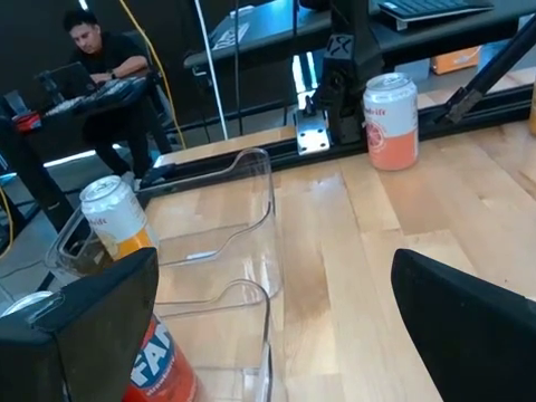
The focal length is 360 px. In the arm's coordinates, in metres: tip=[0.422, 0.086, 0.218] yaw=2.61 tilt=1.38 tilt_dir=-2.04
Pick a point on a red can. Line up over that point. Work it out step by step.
Red can: pixel (164, 363)
Spot straight below the gripper: below the picture
Error right in the picture ≈ -0.111 m
Error up in the picture ≈ 0.089 m
Picture right, in the arm's axes = (cos(yaw), sin(yaw)) = (cos(2.61), sin(2.61)) = (-0.862, 0.507)
Picture up, in the arm's axes = (-sin(yaw), cos(yaw)) = (-0.507, -0.862)
Move = error right × picture right + error up × picture up = -0.111 × (-0.862, 0.507) + 0.089 × (-0.507, -0.862) = (0.051, -0.133) m
New position = tip + move = (0.422, 0.086) + (0.051, -0.133) = (0.473, -0.047) m
Distance to move = √(0.051² + (-0.133)²) = 0.142 m
Lined up to begin with (within 0.02 m)? 0.142 ≥ 0.02, so no
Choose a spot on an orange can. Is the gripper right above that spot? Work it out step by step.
Orange can: pixel (117, 218)
Spot straight below the gripper: below the picture
Error right in the picture ≈ -0.194 m
Error up in the picture ≈ 0.283 m
Picture right, in the arm's axes = (cos(yaw), sin(yaw)) = (cos(2.61), sin(2.61)) = (-0.862, 0.507)
Picture up, in the arm's axes = (-sin(yaw), cos(yaw)) = (-0.507, -0.862)
Move = error right × picture right + error up × picture up = -0.194 × (-0.862, 0.507) + 0.283 × (-0.507, -0.862) = (0.024, -0.342) m
New position = tip + move = (0.422, 0.086) + (0.024, -0.342) = (0.446, -0.256) m
Distance to move = √(0.024² + (-0.342)²) = 0.343 m
Lined up (within 0.02 m)? 0.343 ≥ 0.02, so no
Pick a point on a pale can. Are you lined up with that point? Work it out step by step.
Pale can: pixel (391, 118)
Spot straight below the gripper: below the picture
Error right in the picture ≈ 0.163 m
Error up in the picture ≈ 0.373 m
Picture right, in the arm's axes = (cos(yaw), sin(yaw)) = (cos(2.61), sin(2.61)) = (-0.862, 0.507)
Picture up, in the arm's axes = (-sin(yaw), cos(yaw)) = (-0.507, -0.862)
Move = error right × picture right + error up × picture up = 0.163 × (-0.862, 0.507) + 0.373 × (-0.507, -0.862) = (-0.330, -0.239) m
New position = tip + move = (0.422, 0.086) + (-0.330, -0.239) = (0.092, -0.153) m
Distance to move = √((-0.330)² + (-0.239)²) = 0.407 m
Lined up (within 0.02 m)? 0.407 ≥ 0.02, so no
